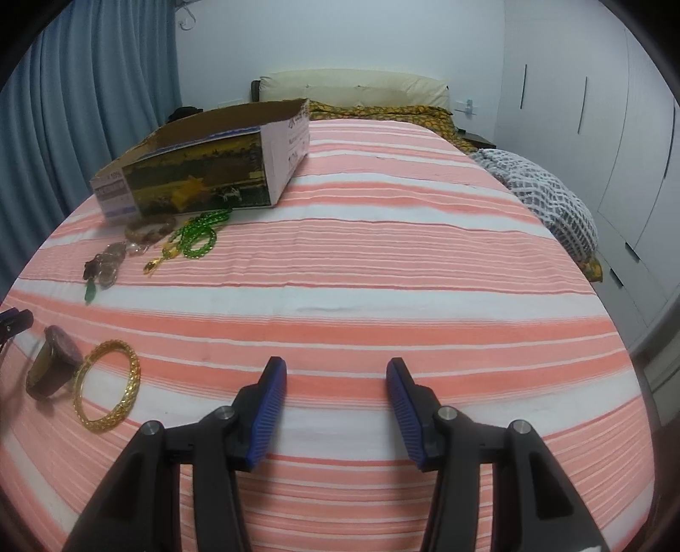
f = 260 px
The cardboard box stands 8.5 centimetres high.
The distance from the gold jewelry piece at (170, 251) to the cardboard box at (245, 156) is 11.1 centimetres.
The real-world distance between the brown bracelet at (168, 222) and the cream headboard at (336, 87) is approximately 217.7 centimetres.
